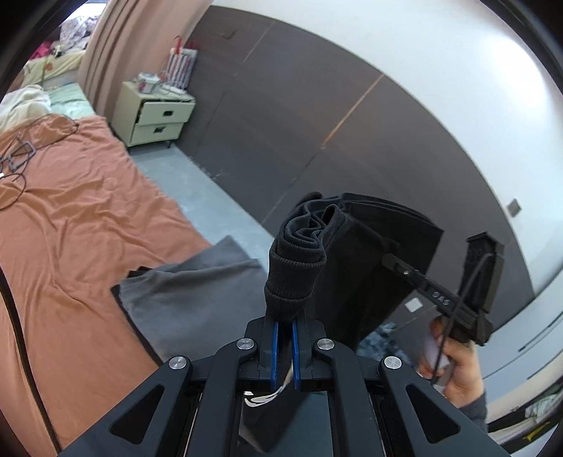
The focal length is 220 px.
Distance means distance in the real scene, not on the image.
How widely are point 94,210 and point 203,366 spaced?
47.7 centimetres

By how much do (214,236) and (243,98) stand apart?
803mm

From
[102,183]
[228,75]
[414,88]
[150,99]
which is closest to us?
[102,183]

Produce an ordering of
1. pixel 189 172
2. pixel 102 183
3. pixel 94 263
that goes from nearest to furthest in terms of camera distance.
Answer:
1. pixel 94 263
2. pixel 102 183
3. pixel 189 172

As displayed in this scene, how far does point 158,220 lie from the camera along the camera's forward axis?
0.443 meters

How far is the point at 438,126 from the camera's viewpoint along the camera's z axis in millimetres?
747

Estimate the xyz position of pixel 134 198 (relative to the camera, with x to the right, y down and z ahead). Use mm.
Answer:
(-350, -77, 434)

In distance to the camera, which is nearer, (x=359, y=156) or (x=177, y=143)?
(x=359, y=156)

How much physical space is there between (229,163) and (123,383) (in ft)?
4.104

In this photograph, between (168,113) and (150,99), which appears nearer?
(150,99)

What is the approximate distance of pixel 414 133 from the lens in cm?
81.5

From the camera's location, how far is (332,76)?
0.875 meters

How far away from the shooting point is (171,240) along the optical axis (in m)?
0.430

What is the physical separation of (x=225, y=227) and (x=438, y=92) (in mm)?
1321

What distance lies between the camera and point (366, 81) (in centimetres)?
81.9

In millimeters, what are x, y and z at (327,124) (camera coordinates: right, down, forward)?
(225, -515, 981)

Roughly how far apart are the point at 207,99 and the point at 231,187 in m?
0.625

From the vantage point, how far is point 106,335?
226 millimetres

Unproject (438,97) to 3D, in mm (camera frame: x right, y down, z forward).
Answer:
(726, -630, 688)

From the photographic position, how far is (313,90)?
937 mm

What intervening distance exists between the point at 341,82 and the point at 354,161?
416 millimetres

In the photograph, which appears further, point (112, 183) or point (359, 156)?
point (359, 156)

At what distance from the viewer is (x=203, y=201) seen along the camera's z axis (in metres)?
1.214
